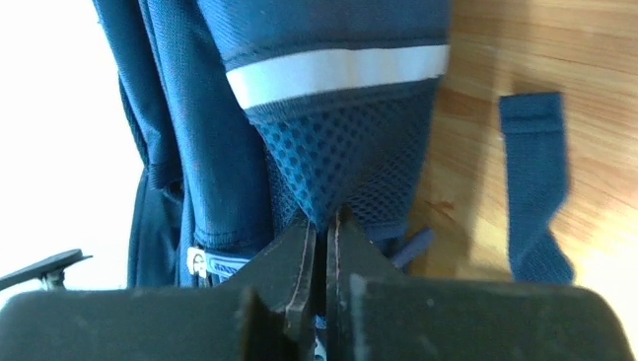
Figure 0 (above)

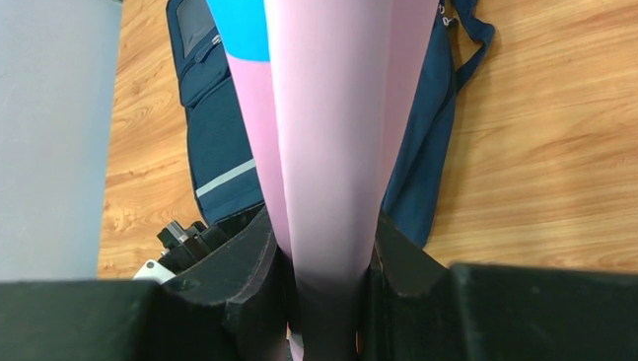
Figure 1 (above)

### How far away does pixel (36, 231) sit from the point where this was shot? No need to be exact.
81 cm

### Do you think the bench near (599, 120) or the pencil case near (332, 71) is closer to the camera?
the pencil case

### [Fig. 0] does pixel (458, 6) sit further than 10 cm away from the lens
yep

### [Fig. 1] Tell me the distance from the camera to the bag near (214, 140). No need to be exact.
45 cm

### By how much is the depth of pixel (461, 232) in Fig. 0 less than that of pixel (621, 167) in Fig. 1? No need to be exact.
6 cm

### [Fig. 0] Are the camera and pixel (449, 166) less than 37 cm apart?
yep

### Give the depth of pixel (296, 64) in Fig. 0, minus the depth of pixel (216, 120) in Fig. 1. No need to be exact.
-34 cm

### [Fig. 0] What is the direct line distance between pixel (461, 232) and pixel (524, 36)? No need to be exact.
11 cm

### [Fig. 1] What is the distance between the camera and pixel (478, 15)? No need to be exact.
38 cm

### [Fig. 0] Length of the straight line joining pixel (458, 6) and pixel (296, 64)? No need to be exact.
12 cm

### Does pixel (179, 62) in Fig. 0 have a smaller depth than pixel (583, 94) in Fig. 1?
yep

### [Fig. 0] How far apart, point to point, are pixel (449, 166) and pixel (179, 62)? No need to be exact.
15 cm

